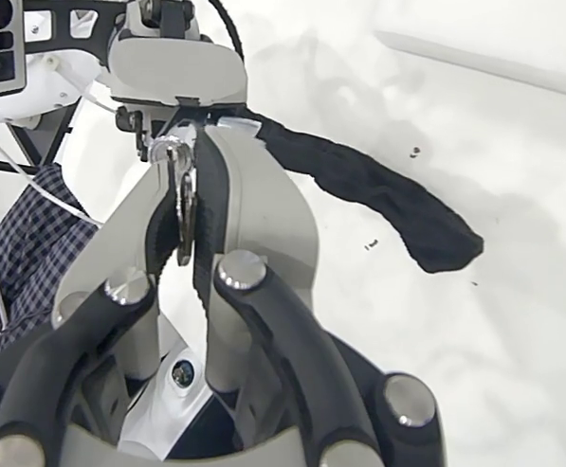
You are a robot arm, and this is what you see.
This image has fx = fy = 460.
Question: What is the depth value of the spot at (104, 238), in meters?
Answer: About 0.100 meters from the camera.

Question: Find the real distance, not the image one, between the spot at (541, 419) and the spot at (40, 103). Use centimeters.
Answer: That's roughly 43.7 centimeters.

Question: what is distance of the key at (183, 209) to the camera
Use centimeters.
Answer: Close to 11.7 centimeters.

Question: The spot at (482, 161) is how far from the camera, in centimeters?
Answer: That's 35.6 centimeters.

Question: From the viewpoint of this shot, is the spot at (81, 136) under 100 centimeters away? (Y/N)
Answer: Y

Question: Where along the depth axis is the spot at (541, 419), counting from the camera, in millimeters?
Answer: Estimated at 336 millimeters.

